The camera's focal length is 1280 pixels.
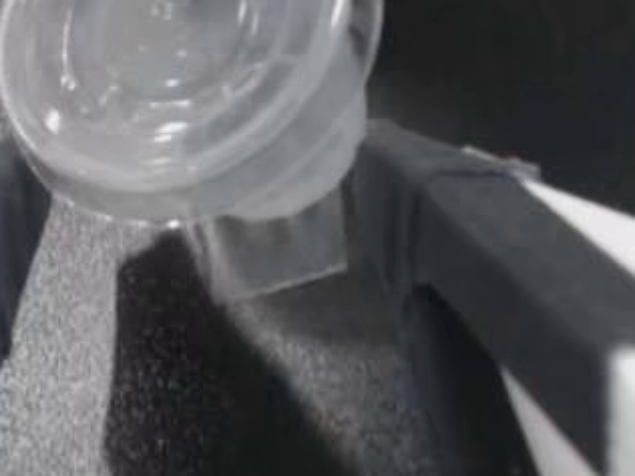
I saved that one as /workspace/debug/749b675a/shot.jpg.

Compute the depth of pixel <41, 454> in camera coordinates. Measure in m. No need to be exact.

0.15

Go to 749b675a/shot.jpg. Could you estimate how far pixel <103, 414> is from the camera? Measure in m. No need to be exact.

0.15

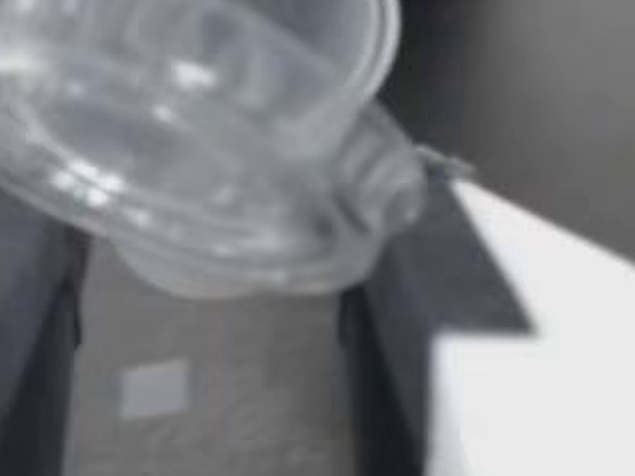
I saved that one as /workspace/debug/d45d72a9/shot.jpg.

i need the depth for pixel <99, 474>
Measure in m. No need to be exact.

0.36

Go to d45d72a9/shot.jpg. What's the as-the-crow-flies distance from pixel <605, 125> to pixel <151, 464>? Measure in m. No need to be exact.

0.21

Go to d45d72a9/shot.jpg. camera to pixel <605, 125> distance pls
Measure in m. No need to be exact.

0.46

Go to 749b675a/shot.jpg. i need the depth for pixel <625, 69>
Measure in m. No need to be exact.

0.15

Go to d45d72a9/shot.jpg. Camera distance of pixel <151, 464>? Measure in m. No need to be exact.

0.36

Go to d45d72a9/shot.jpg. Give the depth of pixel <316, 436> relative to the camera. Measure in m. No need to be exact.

0.36

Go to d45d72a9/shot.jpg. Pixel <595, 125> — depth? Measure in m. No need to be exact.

0.46

